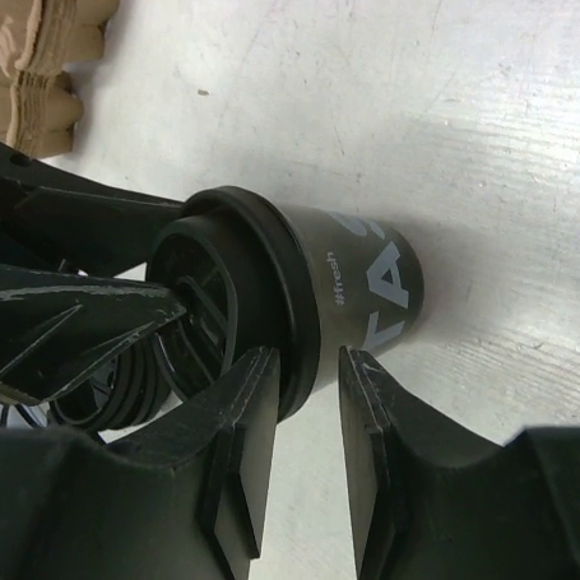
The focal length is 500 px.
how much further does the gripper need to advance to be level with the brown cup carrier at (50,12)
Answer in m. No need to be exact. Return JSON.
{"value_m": 0.29}

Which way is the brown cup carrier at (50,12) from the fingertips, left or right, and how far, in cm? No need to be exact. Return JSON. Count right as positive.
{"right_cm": -18}

